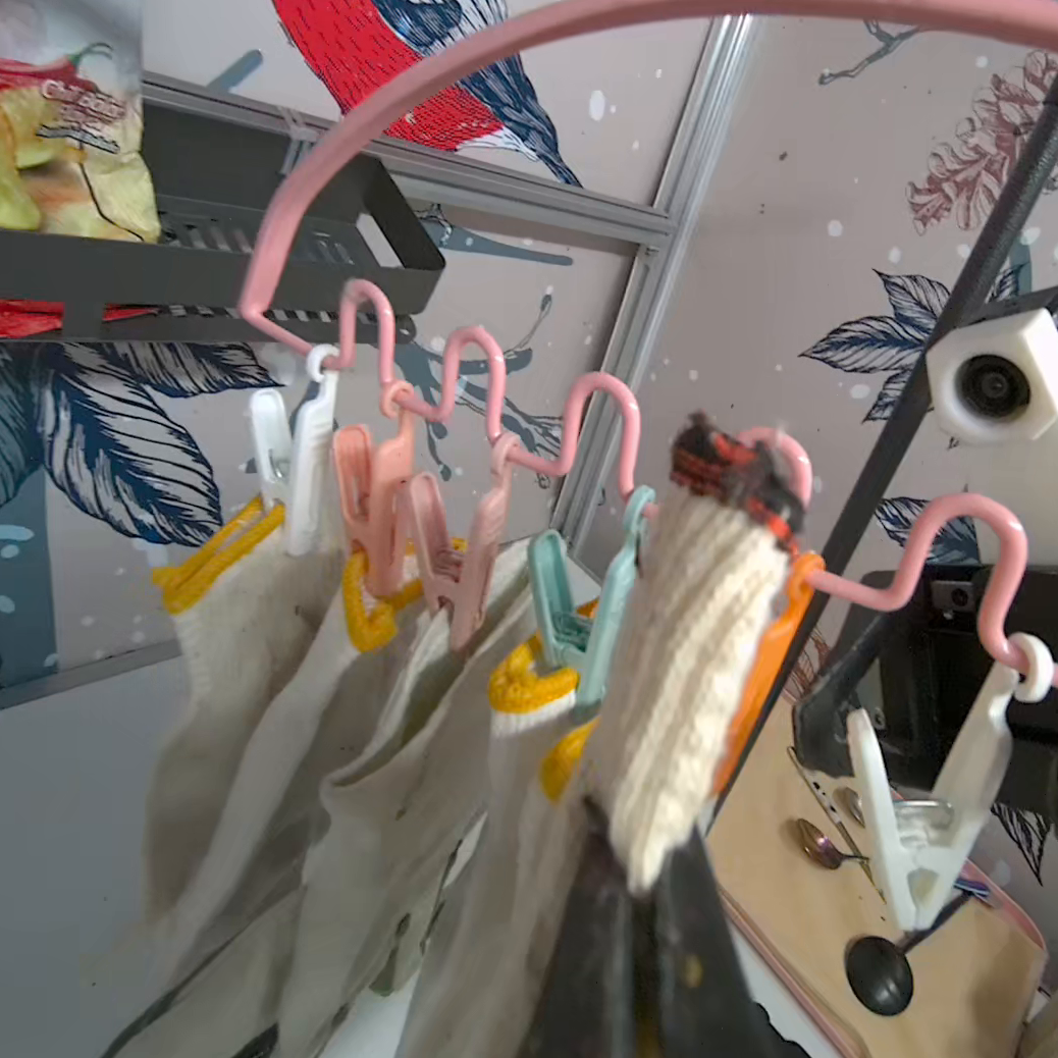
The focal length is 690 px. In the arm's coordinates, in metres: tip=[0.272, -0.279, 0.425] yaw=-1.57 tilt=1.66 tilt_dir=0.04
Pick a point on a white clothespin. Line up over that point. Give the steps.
White clothespin: pixel (922, 832)
Where the gripper would land: (630, 831)
Offset right in the picture ≈ 0.106 m
Offset up in the picture ≈ 0.075 m
Picture right, in the arm's axes = (cos(yaw), sin(yaw)) = (cos(-1.57), sin(-1.57)) = (0.001, -1.000)
Picture up, in the arm's axes = (-sin(yaw), cos(yaw)) = (1.000, 0.001)
Move = offset right * picture right + offset up * picture up = 0.106 * (0.001, -1.000) + 0.075 * (1.000, 0.001) = (0.075, -0.106) m
Goal = tip + move = (0.272, -0.279) + (0.075, -0.106) = (0.347, -0.385) m
Distance to move = sqrt(0.075^2 + (-0.106)^2) = 0.130 m
Lined up before the move (within 0.02 m)? 0.130 >= 0.02, so no
